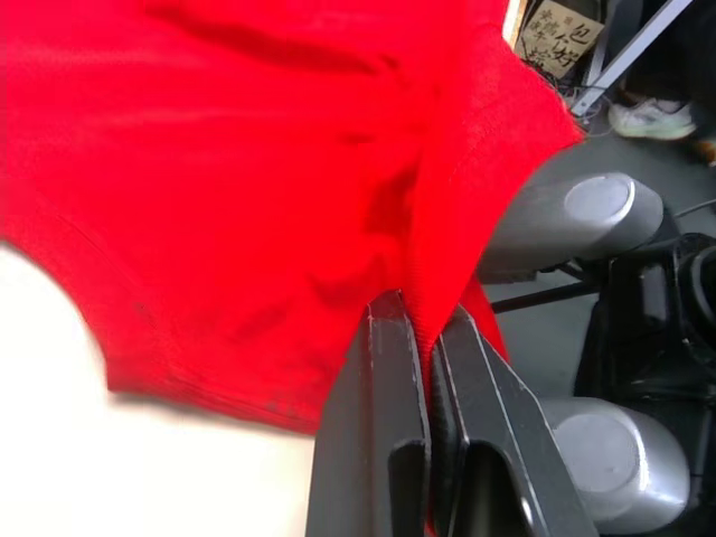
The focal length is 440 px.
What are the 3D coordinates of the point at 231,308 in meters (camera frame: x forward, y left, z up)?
(0.149, 0.043, -0.014)

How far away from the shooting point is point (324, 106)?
8.14 inches

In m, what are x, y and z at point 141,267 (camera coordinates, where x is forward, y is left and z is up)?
(0.153, 0.076, 0.000)

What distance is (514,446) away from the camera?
5.8 cm

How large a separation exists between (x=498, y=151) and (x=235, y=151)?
0.457 ft

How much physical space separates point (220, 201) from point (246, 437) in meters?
0.091

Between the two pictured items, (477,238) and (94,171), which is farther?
(94,171)

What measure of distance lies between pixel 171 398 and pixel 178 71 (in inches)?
5.76

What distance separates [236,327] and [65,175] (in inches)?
3.66

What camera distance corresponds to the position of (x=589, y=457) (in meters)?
0.313

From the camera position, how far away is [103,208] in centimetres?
16.3

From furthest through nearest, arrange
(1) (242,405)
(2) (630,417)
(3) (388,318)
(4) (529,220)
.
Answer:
(4) (529,220) > (2) (630,417) > (1) (242,405) > (3) (388,318)

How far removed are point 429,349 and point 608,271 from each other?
1.330 feet

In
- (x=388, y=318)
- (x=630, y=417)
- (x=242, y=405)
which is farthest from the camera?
(x=630, y=417)

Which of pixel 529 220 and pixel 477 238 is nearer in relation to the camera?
pixel 477 238

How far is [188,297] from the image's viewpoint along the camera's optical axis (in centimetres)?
14.9

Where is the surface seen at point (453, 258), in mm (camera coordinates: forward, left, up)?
(74, -16, 1)

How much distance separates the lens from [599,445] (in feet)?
1.029

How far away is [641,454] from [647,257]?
0.547 ft

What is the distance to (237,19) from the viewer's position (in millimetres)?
209

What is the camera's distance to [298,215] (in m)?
0.180

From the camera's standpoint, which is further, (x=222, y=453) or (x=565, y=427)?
(x=565, y=427)

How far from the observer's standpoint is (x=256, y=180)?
18.5cm
